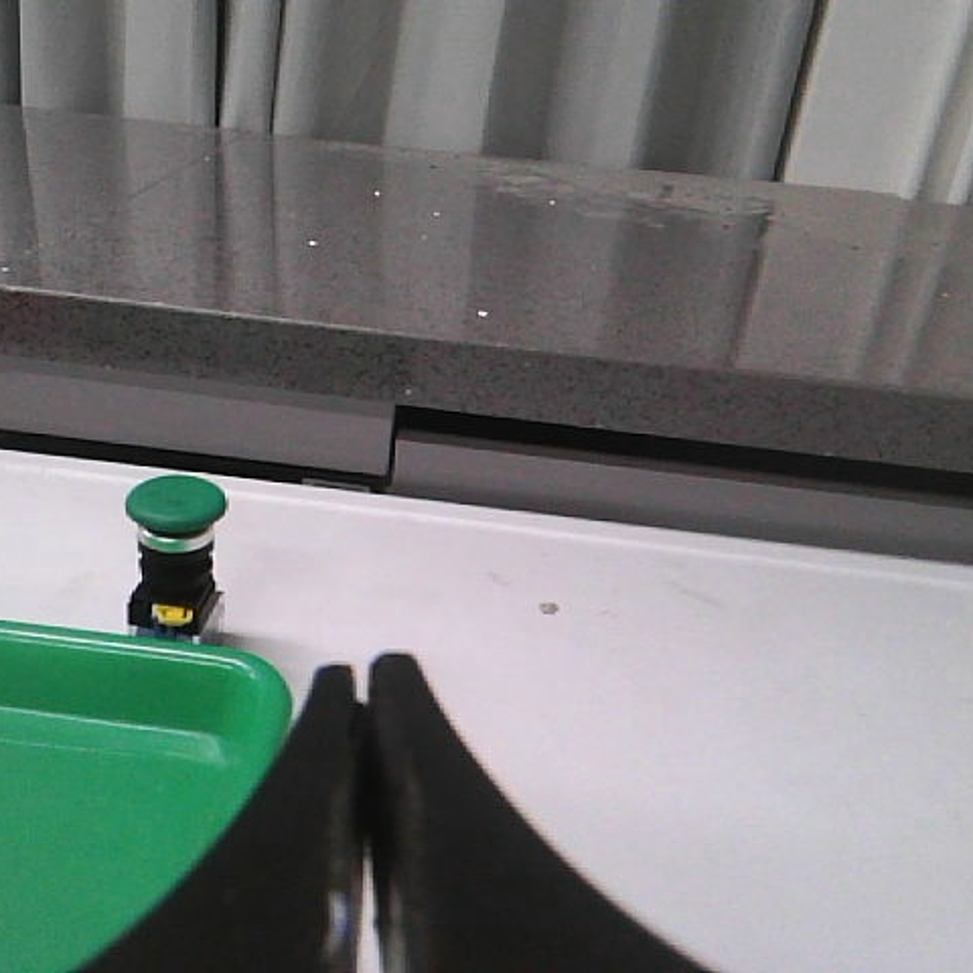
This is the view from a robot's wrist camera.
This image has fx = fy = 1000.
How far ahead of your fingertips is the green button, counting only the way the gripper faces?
approx. 24.9 centimeters
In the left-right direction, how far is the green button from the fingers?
7.3 centimeters to the left
